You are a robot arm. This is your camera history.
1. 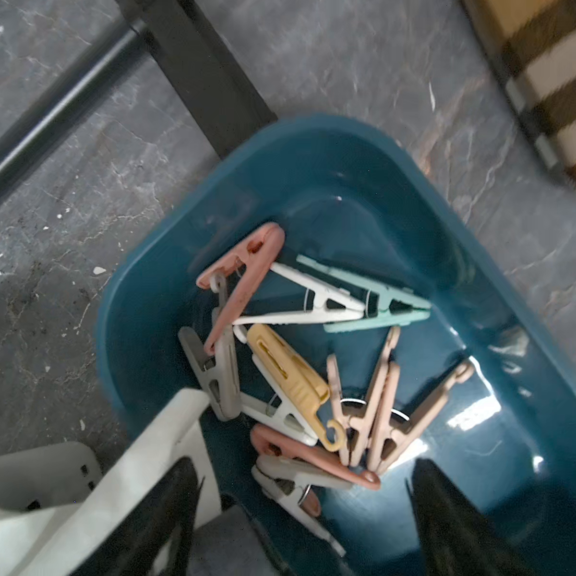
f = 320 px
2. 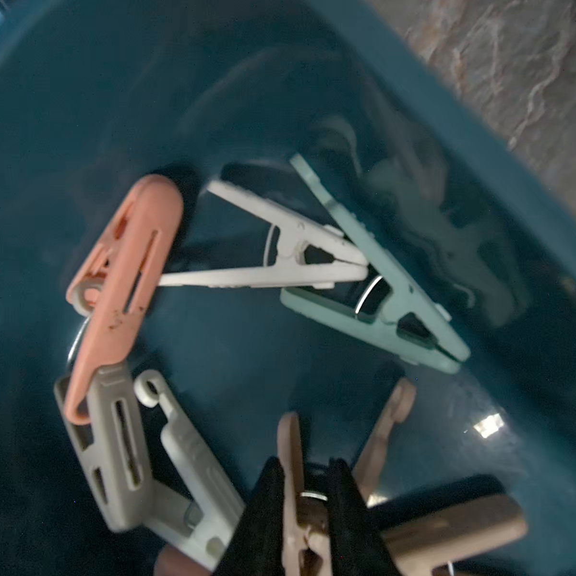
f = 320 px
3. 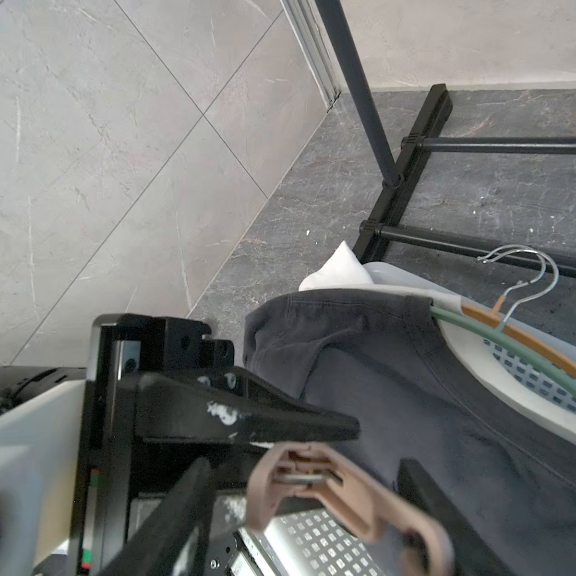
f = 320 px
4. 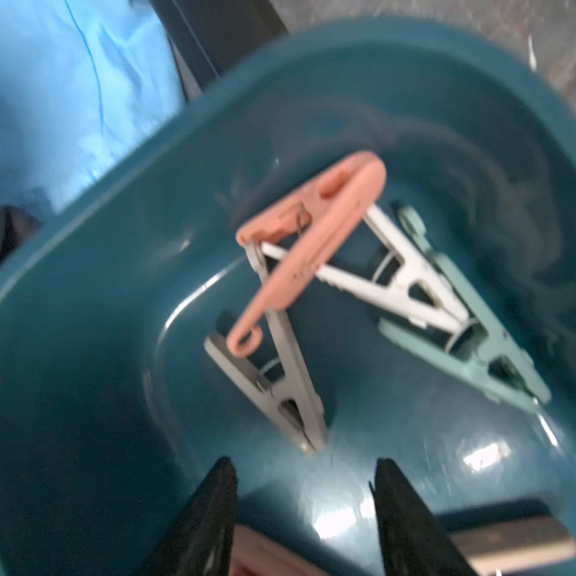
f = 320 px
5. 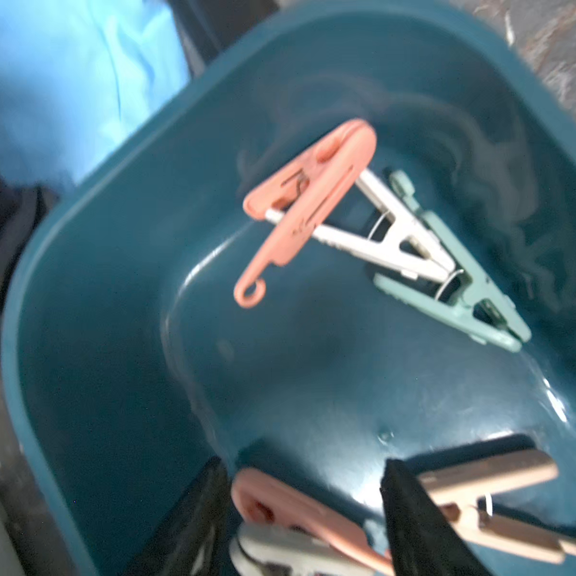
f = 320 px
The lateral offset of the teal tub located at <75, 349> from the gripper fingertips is 0.08 meters left.
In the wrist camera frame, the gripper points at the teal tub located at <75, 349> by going up.
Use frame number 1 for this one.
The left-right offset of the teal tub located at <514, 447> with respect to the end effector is 0.11 meters right.
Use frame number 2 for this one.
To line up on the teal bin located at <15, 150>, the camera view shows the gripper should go up.
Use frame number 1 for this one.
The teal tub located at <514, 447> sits 0.18 meters from the camera.
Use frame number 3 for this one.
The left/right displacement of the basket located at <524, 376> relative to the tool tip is 0.16 meters right.
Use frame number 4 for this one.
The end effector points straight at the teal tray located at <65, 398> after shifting 0.08 meters left and 0.01 meters up.
